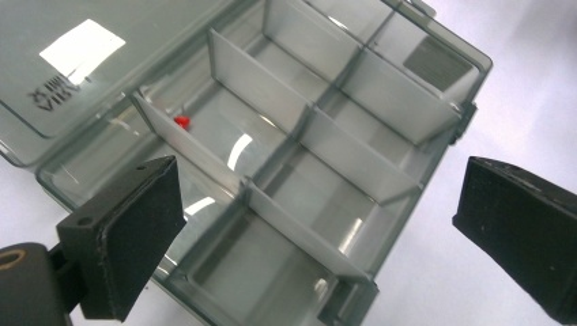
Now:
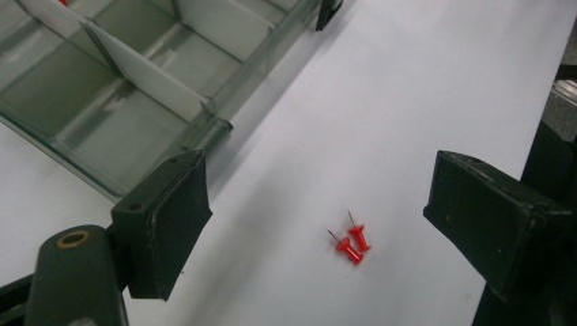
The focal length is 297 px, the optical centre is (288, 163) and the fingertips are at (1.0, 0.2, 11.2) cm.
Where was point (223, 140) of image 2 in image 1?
[372, 305]
